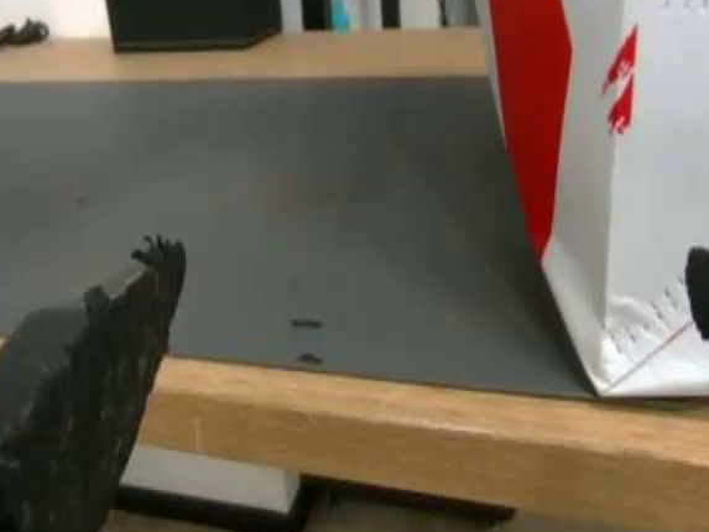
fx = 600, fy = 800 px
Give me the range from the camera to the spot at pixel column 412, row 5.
198.4 centimetres
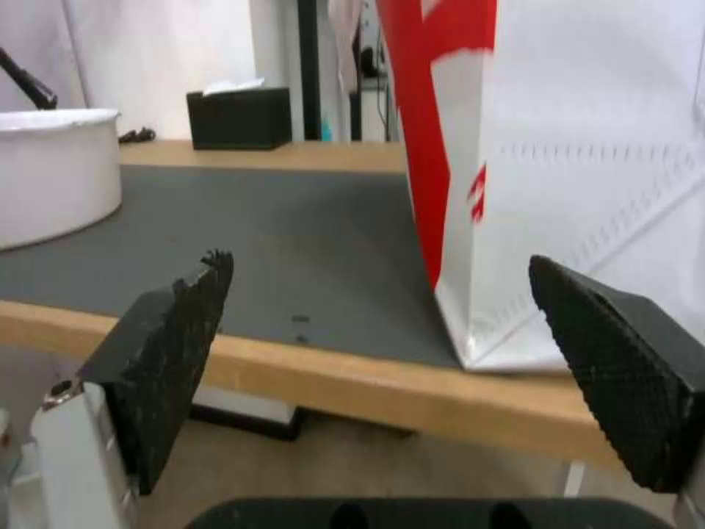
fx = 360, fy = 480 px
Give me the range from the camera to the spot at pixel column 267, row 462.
116.9 centimetres
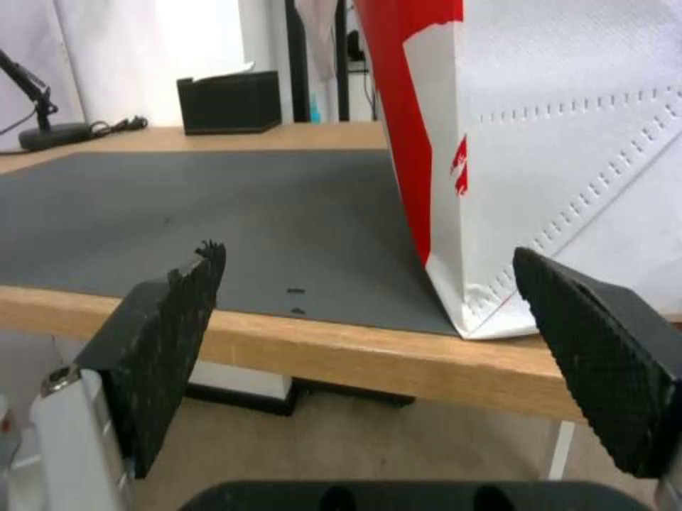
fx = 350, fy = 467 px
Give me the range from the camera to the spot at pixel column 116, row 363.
7.6 centimetres
